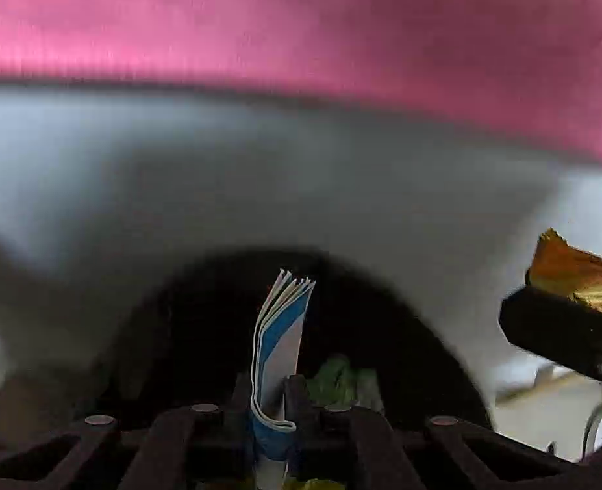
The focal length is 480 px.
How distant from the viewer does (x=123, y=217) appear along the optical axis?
33.2 cm

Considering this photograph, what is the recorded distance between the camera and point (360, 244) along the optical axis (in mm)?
373

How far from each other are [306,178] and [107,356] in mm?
174

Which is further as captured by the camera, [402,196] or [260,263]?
[260,263]

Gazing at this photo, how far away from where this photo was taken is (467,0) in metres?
0.152

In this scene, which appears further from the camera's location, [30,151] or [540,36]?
[30,151]

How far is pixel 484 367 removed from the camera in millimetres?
641

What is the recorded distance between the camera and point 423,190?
0.322 m

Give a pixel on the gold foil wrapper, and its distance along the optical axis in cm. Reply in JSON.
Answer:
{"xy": [579, 275], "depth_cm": 15.3}

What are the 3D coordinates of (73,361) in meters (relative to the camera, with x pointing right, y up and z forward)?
(-0.295, -0.150, 0.568)

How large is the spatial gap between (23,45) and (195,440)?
15.3 centimetres

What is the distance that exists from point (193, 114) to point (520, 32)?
0.174 metres

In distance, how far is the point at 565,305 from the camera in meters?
0.123

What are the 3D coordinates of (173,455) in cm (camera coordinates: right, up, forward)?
(-2.2, -3.7, 7.8)

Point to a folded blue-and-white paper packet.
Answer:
[280,340]

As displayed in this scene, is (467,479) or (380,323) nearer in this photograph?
(467,479)

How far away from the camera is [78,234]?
345 mm

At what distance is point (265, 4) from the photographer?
151mm

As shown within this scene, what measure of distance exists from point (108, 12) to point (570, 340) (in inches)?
7.04
